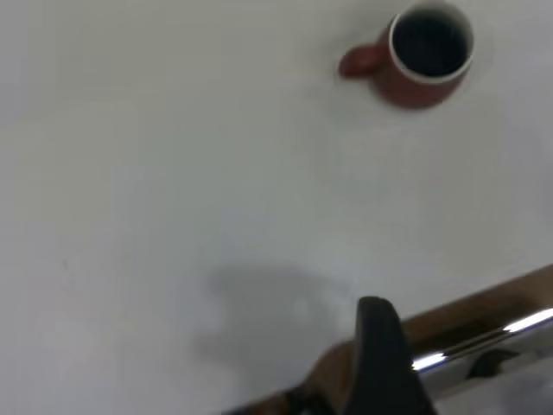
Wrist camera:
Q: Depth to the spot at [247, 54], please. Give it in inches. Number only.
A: 23.1
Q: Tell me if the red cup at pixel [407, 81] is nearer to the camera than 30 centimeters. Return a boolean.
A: False
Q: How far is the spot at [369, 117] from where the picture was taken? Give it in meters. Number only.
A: 0.579
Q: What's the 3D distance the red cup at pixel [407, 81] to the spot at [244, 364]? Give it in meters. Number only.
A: 0.335
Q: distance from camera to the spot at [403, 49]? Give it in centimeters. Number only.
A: 53.6
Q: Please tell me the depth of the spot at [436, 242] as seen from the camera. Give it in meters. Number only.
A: 0.569
